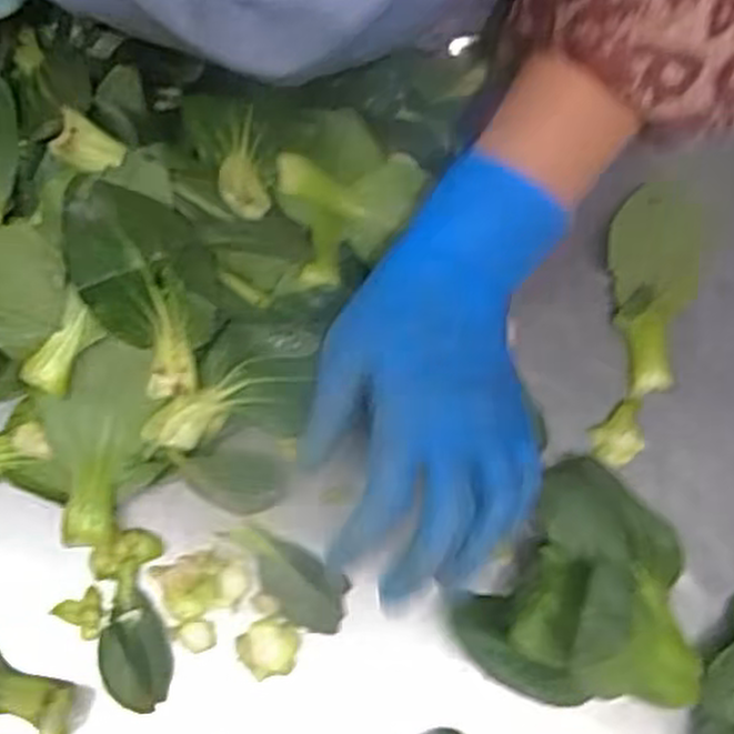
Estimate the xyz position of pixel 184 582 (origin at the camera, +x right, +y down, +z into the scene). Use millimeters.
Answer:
(-84, 100, 384)

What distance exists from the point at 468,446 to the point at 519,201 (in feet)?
0.354

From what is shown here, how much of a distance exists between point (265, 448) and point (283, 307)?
0.071 metres

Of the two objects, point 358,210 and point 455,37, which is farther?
point 455,37

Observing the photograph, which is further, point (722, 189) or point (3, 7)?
point (722, 189)

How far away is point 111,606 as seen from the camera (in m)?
0.383

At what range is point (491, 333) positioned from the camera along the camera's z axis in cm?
35.8

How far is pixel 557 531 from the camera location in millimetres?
384

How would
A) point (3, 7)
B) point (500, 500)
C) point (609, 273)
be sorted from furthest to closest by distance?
point (609, 273), point (3, 7), point (500, 500)

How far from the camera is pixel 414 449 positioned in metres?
0.338

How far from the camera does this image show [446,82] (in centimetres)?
48.4

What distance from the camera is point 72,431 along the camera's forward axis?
38.5 cm

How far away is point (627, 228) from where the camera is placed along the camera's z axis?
458 millimetres

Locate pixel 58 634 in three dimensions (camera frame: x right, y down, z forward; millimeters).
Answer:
(-143, 124, 380)

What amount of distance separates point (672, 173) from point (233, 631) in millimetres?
325

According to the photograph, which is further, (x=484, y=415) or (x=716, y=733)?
(x=716, y=733)

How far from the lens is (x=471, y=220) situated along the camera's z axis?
361mm

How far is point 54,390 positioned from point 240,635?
14.2 cm

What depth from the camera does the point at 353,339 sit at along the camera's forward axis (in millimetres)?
357

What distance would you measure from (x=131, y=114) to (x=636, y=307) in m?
0.268

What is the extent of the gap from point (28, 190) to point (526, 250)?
0.239 metres

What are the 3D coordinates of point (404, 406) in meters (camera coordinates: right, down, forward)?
(0.015, 0.016, 0.343)

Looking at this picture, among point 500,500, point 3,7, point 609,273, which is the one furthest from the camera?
point 609,273
